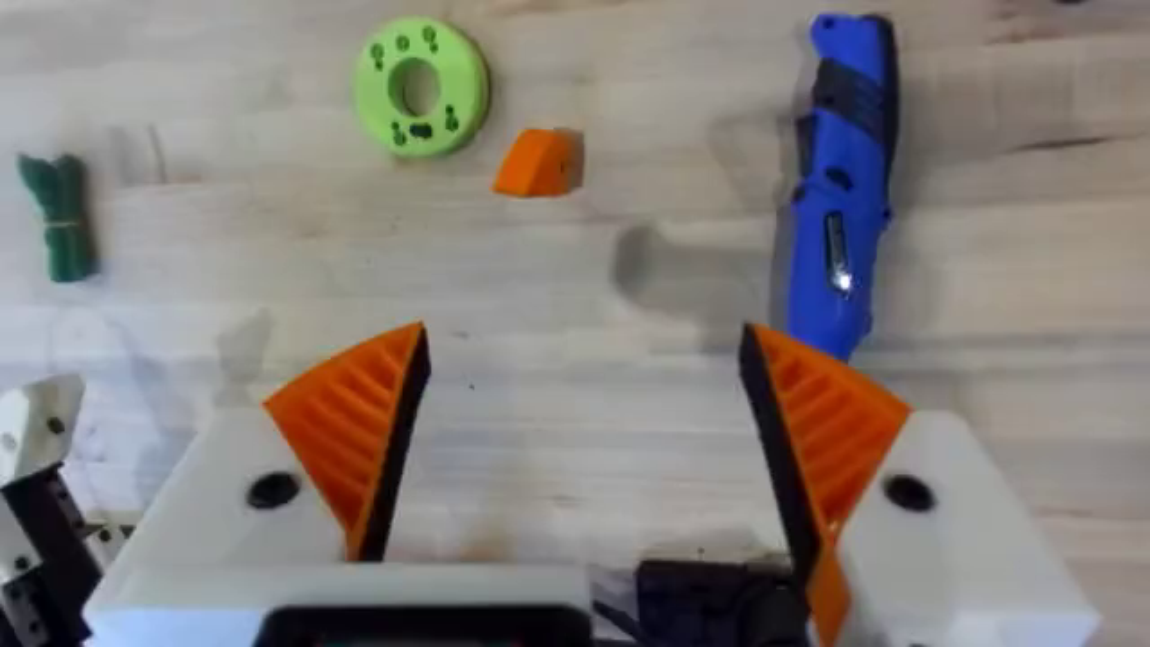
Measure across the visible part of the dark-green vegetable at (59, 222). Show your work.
Real size ≈ 9.2 cm
Edge pixels: (50, 159), (68, 280)
Size in the image = √((68 - 50)² + (280 - 159)²) = 122 px
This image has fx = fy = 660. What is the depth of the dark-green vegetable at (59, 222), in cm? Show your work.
Depth = focal length × real size / size in the image = 660 × 9.2 / 122 = 49.8 cm
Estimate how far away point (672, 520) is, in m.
0.467
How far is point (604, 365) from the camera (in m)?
0.454
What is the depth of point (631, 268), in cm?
43.7
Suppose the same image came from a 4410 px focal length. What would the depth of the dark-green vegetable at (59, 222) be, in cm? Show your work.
Depth = focal length × real size / size in the image = 4410 × 9.2 / 122 = 332.6 cm
